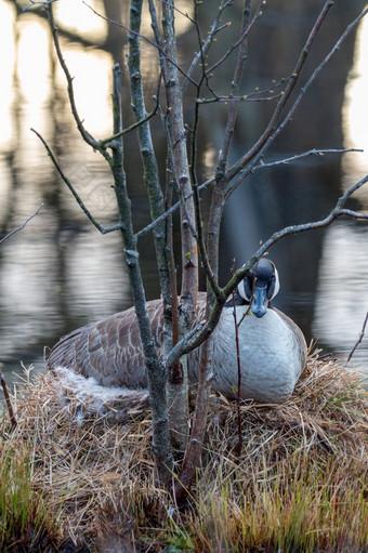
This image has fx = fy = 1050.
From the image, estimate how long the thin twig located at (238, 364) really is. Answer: 0.41 meters.
